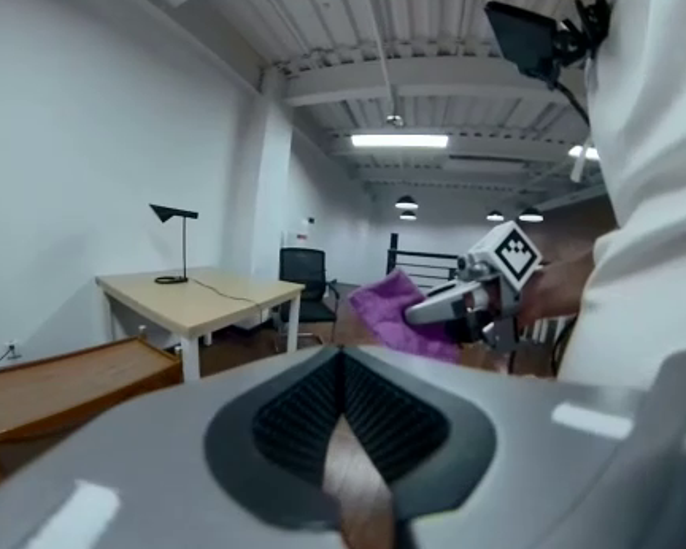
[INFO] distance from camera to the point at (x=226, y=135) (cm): 168
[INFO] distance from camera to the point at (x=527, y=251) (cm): 27
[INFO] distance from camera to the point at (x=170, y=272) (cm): 141
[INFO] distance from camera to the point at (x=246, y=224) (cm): 198
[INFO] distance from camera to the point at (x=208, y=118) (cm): 145
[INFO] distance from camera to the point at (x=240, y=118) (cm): 178
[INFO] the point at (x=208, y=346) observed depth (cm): 185
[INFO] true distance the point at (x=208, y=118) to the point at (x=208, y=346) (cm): 190
